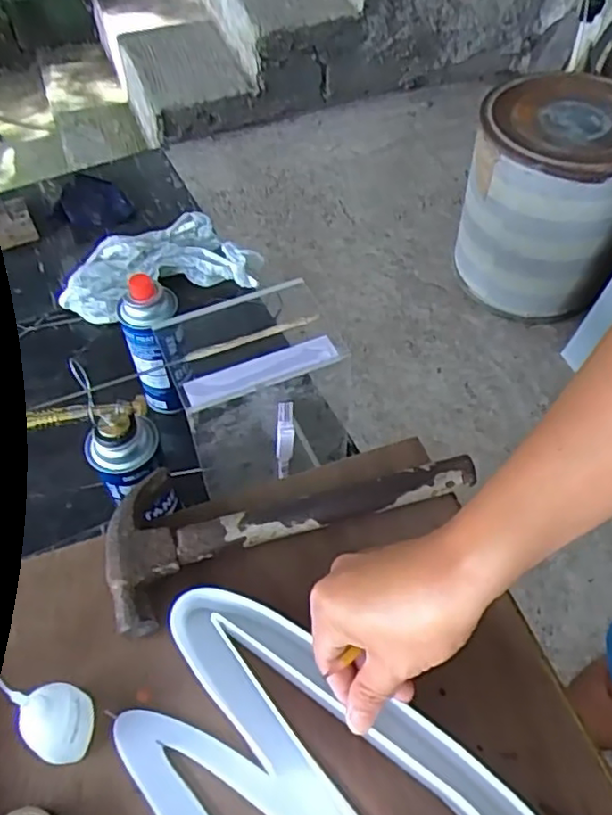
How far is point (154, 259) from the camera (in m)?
0.927
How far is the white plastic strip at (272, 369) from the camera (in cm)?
58.2
